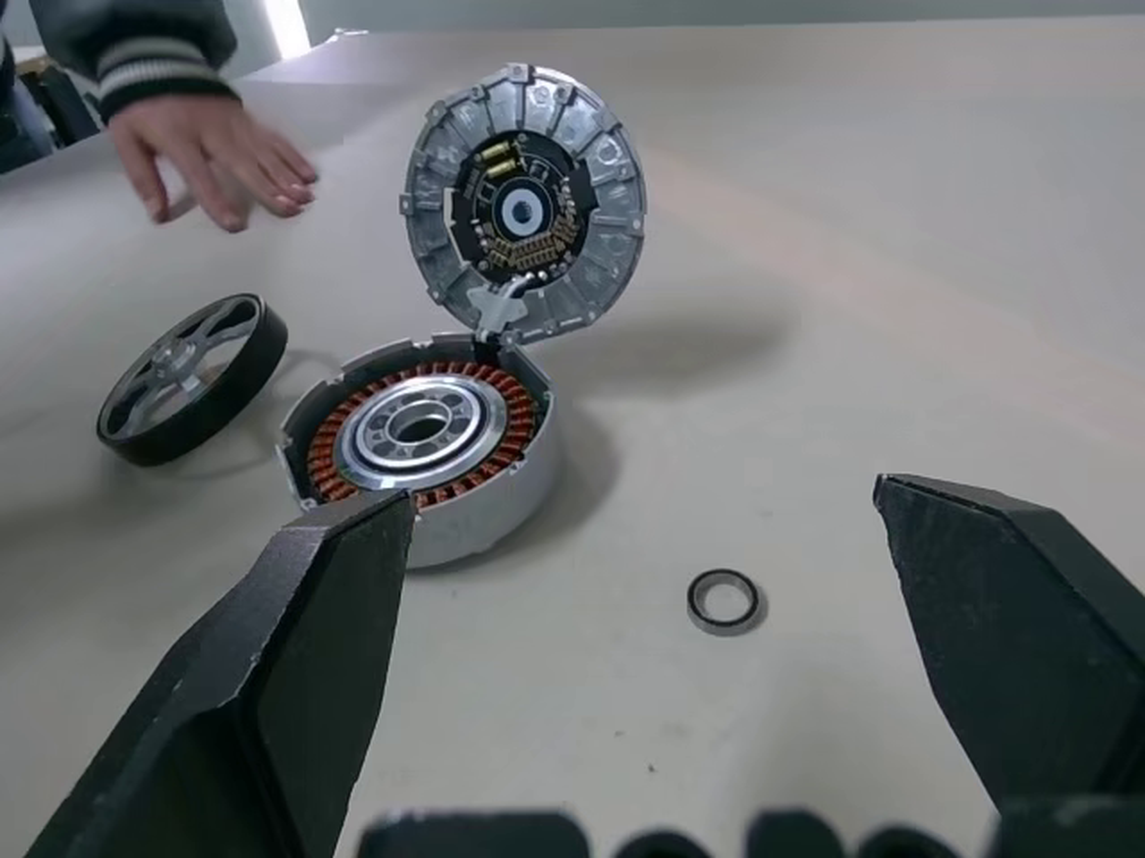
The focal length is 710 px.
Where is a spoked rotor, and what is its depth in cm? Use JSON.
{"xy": [194, 376], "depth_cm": 26.7}
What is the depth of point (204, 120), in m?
0.450
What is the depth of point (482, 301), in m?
0.250
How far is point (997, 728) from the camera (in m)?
0.076
